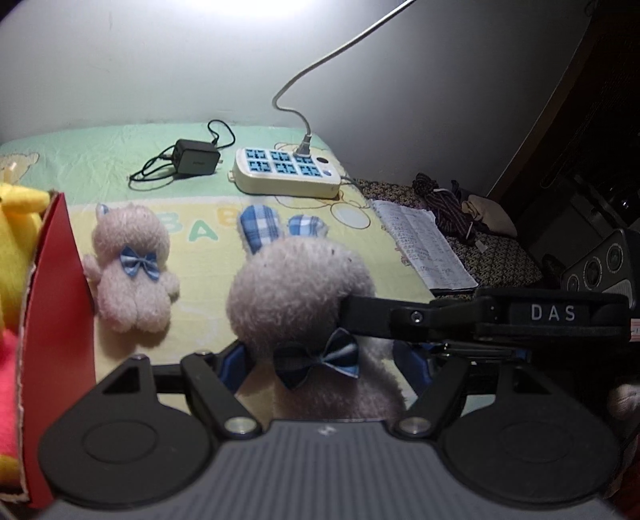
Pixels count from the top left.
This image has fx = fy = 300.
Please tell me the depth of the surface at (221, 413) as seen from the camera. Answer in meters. approximately 0.063 metres
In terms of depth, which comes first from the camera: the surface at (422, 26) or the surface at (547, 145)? the surface at (422, 26)
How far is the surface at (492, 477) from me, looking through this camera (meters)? approximately 0.040 metres
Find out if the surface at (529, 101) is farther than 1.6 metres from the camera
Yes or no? no
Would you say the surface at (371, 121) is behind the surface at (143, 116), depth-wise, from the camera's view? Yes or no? yes
